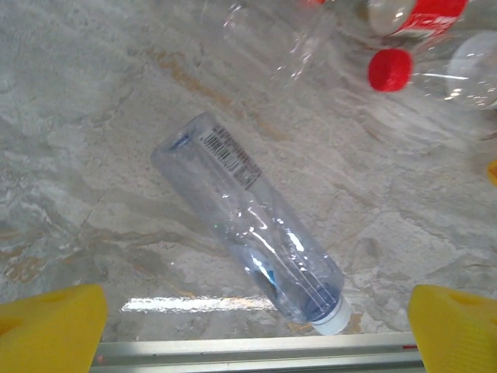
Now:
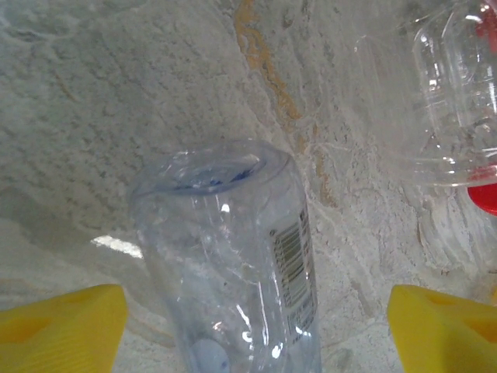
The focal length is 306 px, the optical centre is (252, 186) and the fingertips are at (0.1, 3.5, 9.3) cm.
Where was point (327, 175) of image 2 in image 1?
[268, 123]
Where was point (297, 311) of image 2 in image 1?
[237, 173]
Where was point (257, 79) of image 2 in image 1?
[197, 95]
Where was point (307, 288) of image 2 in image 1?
[239, 162]
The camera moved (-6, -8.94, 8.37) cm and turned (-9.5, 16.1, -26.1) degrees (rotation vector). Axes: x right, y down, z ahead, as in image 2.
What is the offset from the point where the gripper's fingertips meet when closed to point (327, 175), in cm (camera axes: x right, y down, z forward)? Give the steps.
Same point in image 1: (268, 123)
Lens distortion: small
Without the rotation = (268, 123) rotated by (9.5, -16.1, 26.1) degrees = (222, 63)
Shift in y = 63 − 175 = -112 px
Pixels from centre = 63 − 186 = -123 px
Depth = (focal length × move down − pixels from centre × move ahead) ÷ shift = (306 × (-8.94) − (-123) × 8.37) ÷ (-112) = (-2735.64 − (-1029.51)) ÷ (-112) = -1706.13 ÷ (-112) = 15.2 cm
Right of the camera = (x − centre x) × depth ÷ focal length = (327 − 252) × 15.2 ÷ 306 = 3.7 cm
Down from the camera = (y − centre y) × depth ÷ focal length = (175 − 186) × 15.2 ÷ 306 = -0.5 cm
From the fingertips = (right, down, depth) − fingertips = (3.7, -0.5, 15.2) − (0.1, 3.5, 9.3) = (3.6, -4.0, 5.9) cm
Between the fingers? no
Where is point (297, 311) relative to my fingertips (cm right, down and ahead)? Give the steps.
Same point in image 1: (237, 173)
Lens distortion: small
Without the rotation = (237, 173) rotated by (9.5, -16.1, 26.1) degrees = (169, 95)
Shift in y = 95 − 311 = -216 px
Pixels from centre = 95 − 186 = -91 px
Depth = (focal length × move down − pixels from centre × move ahead) ÷ shift = (306 × (-8.94) − (-91) × 8.37) ÷ (-216) = (-2735.64 − (-761.67)) ÷ (-216) = -1973.97 ÷ (-216) = 9.1 cm
Right of the camera = (x − centre x) × depth ÷ focal length = (297 − 252) × 9.1 ÷ 306 = 1.3 cm
Down from the camera = (y − centre y) × depth ÷ focal length = (311 − 186) × 9.1 ÷ 306 = 3.7 cm
From the fingertips = (right, down, depth) − fingertips = (1.3, 3.7, 9.1) − (0.1, 3.5, 9.3) = (1.2, 0.2, -0.2) cm
Between the fingers? yes
